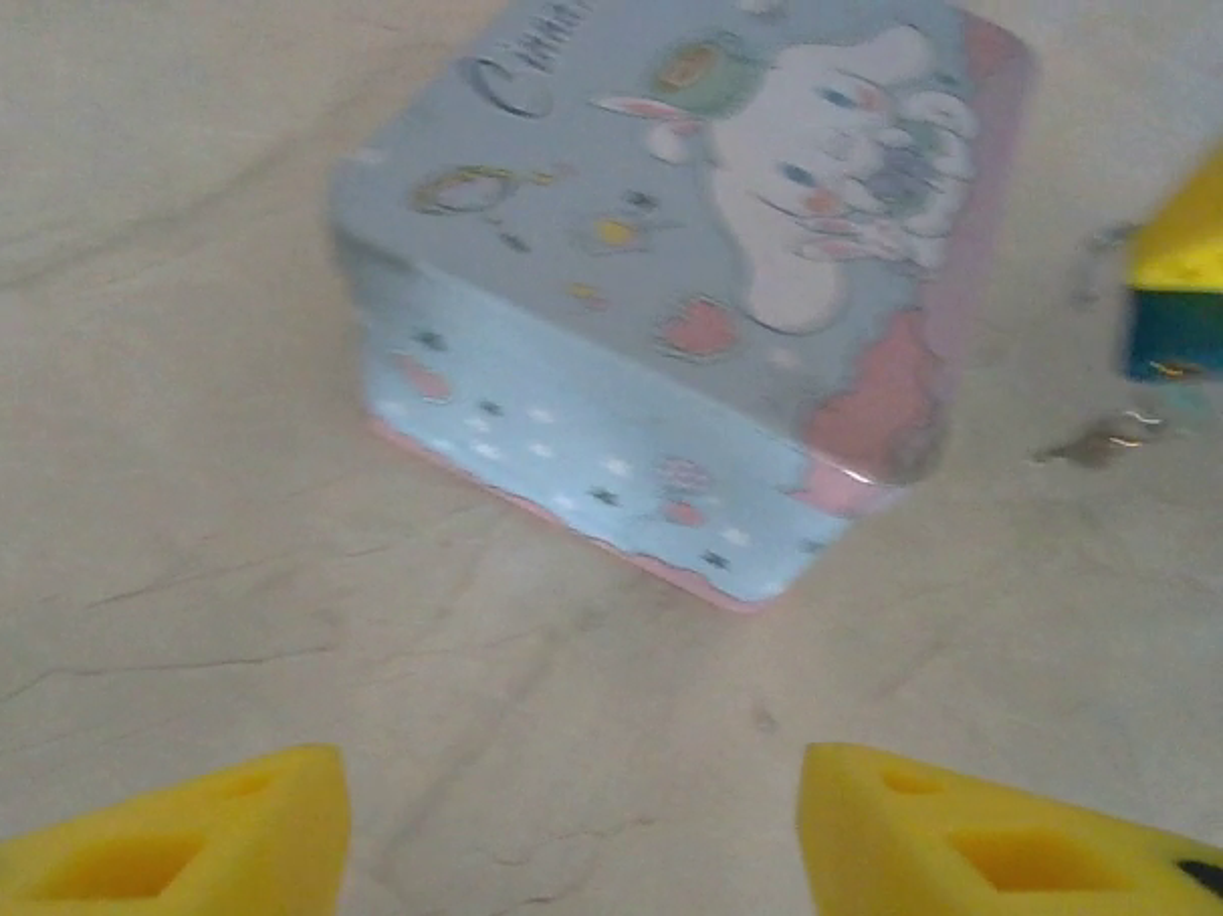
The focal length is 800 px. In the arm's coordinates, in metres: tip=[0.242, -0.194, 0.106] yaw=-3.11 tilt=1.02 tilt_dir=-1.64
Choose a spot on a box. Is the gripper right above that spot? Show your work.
Box: pixel (677, 263)
Where the gripper would land: (499, 873)
Gap right in the image: about 0.023 m
Gap up in the image: about 0.103 m
Image right, in the arm's axes = (cos(yaw), sin(yaw)) = (cos(-3.11), sin(-3.11)) = (-1.000, -0.032)
Image up, in the arm's axes = (-sin(yaw), cos(yaw)) = (0.032, -1.000)
Move = gap right * image right + gap up * image up = 0.023 * (-1.000, -0.032) + 0.103 * (0.032, -1.000) = (-0.020, -0.104) m
New position = tip + move = (0.242, -0.194) + (-0.020, -0.104) = (0.222, -0.298) m
Length of the move = sqrt((-0.020)^2 + (-0.104)^2) = 0.106 m
Lined up (within 0.02 m)? 0.106 >= 0.02, so no
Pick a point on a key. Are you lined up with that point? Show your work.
Key: pixel (1102, 436)
Where the gripper would land: (499, 873)
Gap right in the image: about 0.189 m
Gap up in the image: about 0.130 m
Image right, in the arm's axes = (cos(yaw), sin(yaw)) = (cos(-3.11), sin(-3.11)) = (-1.000, -0.032)
Image up, in the arm's axes = (-sin(yaw), cos(yaw)) = (0.032, -1.000)
Move = gap right * image right + gap up * image up = 0.189 * (-1.000, -0.032) + 0.130 * (0.032, -1.000) = (-0.185, -0.136) m
New position = tip + move = (0.242, -0.194) + (-0.185, -0.136) = (0.057, -0.330) m
Length of the move = sqrt((-0.185)^2 + (-0.136)^2) = 0.230 m
Lined up (within 0.02 m)? 0.230 >= 0.02, so no
